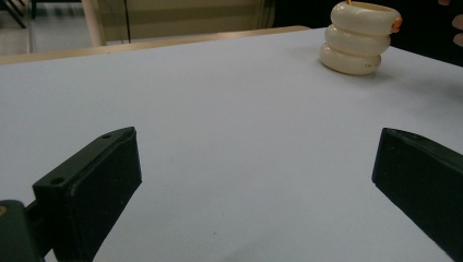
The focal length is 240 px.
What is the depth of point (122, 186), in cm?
7.9
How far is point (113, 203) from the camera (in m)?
0.074
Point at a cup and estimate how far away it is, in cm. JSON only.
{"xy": [365, 22], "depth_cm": 34.6}
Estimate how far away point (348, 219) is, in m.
0.173
